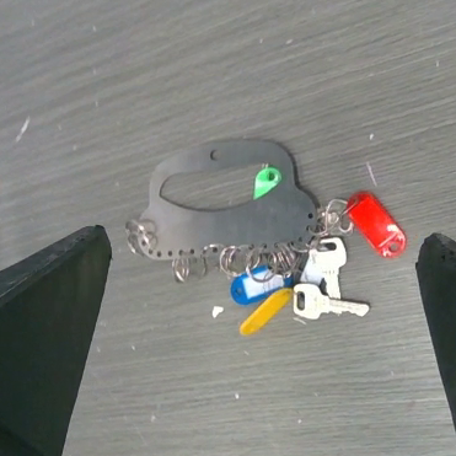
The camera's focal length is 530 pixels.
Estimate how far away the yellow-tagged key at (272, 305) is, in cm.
39.3
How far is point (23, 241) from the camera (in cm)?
46.9
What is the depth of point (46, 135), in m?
0.461
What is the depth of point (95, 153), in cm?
44.2
